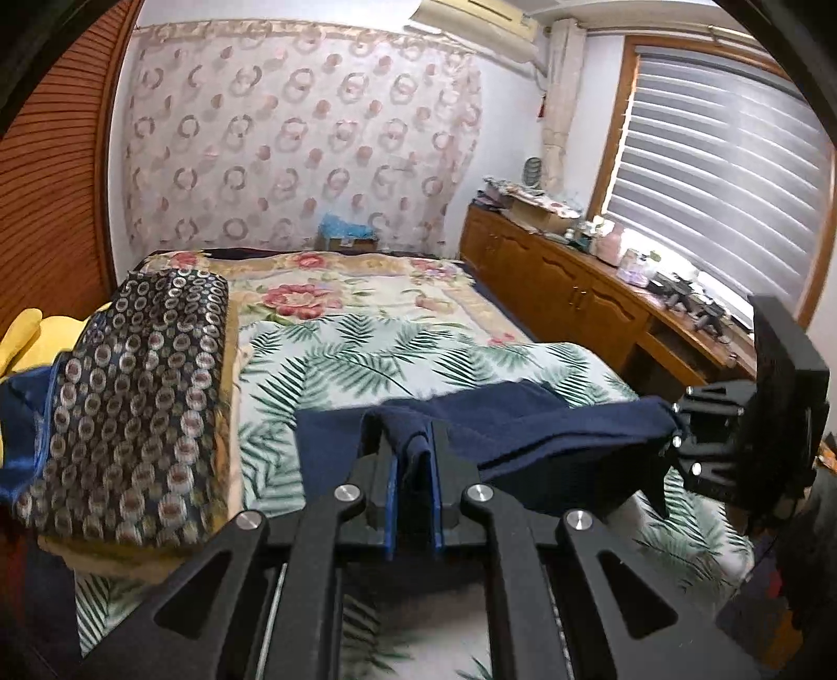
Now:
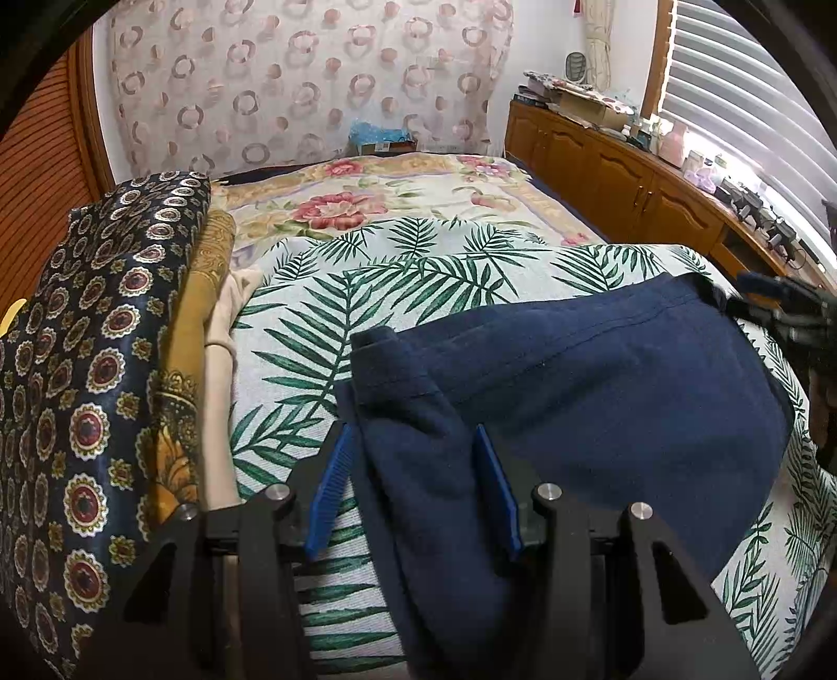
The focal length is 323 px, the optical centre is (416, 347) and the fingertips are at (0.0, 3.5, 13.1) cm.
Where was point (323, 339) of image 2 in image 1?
[289, 393]
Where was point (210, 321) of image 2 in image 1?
[232, 371]
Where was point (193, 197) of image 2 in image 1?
[223, 297]
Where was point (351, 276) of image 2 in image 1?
[307, 361]
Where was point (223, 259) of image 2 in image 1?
[236, 337]
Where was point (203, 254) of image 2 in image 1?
[228, 333]
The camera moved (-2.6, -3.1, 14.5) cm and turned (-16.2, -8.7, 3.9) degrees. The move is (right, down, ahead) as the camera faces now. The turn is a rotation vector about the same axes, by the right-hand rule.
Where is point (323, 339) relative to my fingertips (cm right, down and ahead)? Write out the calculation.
Match in image 1: (289, 393)
Lens distortion: too large to triangulate
Depth by eye ≈ 17.3 cm
Right of the camera = (x − centre x) × depth / focal length = (323 − 416) × 17.3 / 323 = -5.0 cm
Down from the camera = (y − centre y) × depth / focal length = (339 − 347) × 17.3 / 323 = -0.4 cm
Offset = (right, down, depth) − fingertips = (-5.0, -0.4, 17.3) − (0.0, 3.5, 13.1) = (-5.0, -3.9, 4.2) cm
Would the fingertips close on that exact spot? no
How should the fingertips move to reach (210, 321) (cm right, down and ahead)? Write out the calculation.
Match in image 1: (232, 371)
Lens distortion: significant, but it mostly cancels in the depth
With the camera's turn undone = (232, 371) rotated by (16.2, 8.7, -3.9) degrees = (289, 290)
Disparity in x = 289 − 210 = 79 px
Pixels from centre = 289 − 416 = -127 px
Depth = (focal length × move right − pixels from centre × move ahead) / disparity = (323 × (-2.6) − (-127) × 14.5) / 79 = (-839.8 − (-1841.5)) / 79 = 1001.7 / 79 = 12.7 cm
Right of the camera ≈ -9.5 cm
Down from the camera ≈ -1.2 cm
Offset = (right, down, depth) − fingertips = (-9.5, -1.2, 12.7) − (0.0, 3.5, 13.1) = (-9.5, -4.7, -0.4) cm
Would the fingertips close on that exact spot? no
